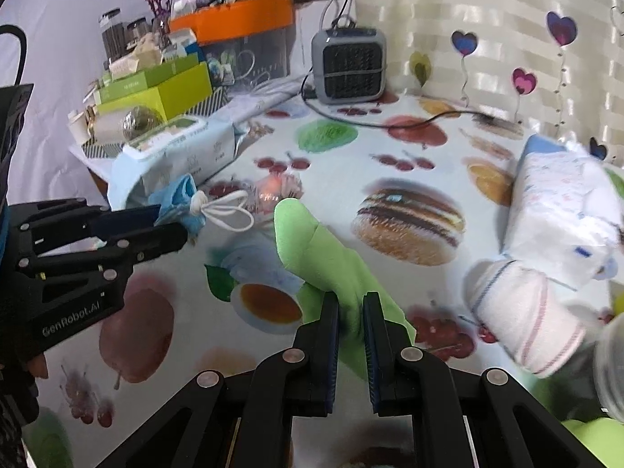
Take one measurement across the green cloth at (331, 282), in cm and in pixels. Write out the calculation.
True span: about 3.5 cm
Edge pixels: (300, 307), (361, 260)
Apparent span = sqrt((361 - 300)^2 + (307 - 260)^2) = 77 px
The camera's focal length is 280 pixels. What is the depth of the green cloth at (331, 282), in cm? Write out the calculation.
Depth = focal length * true span / apparent span = 280 * 3.5 / 77 = 12.7 cm
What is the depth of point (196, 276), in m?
0.20
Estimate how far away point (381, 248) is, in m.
0.21
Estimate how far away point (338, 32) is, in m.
0.33
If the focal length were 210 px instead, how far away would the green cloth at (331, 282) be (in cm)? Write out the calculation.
Depth = focal length * true span / apparent span = 210 * 3.5 / 77 = 9.5 cm
